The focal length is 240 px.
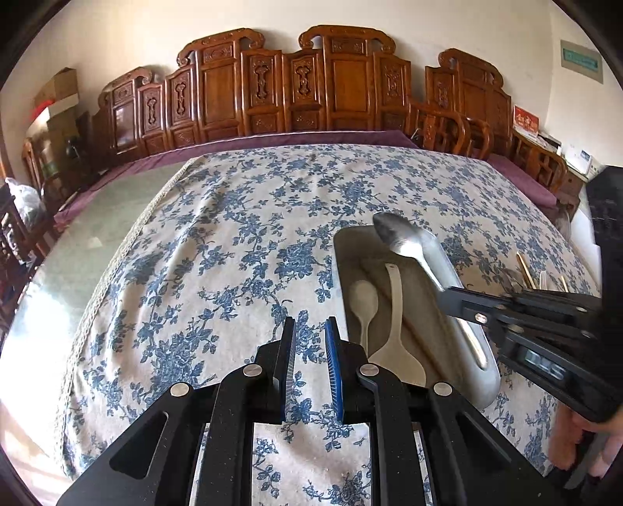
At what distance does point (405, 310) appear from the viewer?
0.799ft

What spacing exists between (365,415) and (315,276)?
0.728 ft

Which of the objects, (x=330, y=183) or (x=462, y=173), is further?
(x=462, y=173)

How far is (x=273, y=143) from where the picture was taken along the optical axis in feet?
3.23

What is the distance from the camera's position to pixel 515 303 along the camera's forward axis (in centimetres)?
11.4

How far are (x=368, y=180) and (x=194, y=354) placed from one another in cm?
43.0

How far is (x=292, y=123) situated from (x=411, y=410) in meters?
1.33

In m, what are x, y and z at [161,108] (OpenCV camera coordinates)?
(-0.897, -0.939, 0.994)

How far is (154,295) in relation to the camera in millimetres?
261

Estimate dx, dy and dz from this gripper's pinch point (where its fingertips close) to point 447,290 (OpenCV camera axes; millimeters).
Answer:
(94, -17, 15)

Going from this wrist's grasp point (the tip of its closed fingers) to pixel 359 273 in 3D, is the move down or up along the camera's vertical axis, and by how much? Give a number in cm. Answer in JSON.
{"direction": "up", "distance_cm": 2.5}

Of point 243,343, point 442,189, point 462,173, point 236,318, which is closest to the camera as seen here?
point 243,343

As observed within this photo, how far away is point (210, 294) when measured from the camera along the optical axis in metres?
0.27

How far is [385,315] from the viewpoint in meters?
0.24

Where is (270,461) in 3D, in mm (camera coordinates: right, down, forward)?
(-33, 159, 144)

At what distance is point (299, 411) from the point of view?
177mm

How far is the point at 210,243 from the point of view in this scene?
33.2 centimetres

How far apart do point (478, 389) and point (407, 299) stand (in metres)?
0.13

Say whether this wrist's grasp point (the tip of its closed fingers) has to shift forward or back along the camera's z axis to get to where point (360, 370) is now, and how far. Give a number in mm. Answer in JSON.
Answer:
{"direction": "back", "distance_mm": 52}

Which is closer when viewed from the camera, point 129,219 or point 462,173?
point 129,219

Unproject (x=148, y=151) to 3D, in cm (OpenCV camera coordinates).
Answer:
(-102.4, -71.7, 112.6)

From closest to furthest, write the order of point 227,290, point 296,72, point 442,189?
point 227,290 → point 442,189 → point 296,72

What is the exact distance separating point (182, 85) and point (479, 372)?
1633 mm

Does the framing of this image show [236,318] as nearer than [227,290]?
Yes

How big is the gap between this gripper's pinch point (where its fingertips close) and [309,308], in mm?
122

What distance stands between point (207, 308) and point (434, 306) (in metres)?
0.26

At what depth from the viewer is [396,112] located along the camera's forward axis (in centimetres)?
106.4
